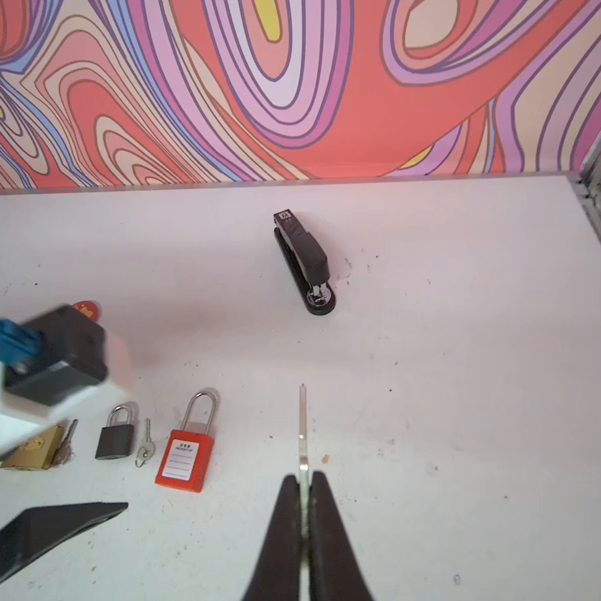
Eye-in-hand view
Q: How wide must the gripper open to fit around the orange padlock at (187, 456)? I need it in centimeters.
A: 4.3 centimeters.
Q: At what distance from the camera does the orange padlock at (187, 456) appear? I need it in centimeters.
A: 31.5 centimeters.
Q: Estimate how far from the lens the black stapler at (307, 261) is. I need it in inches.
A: 14.3 inches.
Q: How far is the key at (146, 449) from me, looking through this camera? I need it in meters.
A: 0.341 meters.
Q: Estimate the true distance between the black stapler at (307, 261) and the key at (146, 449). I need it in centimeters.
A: 24.4 centimeters.
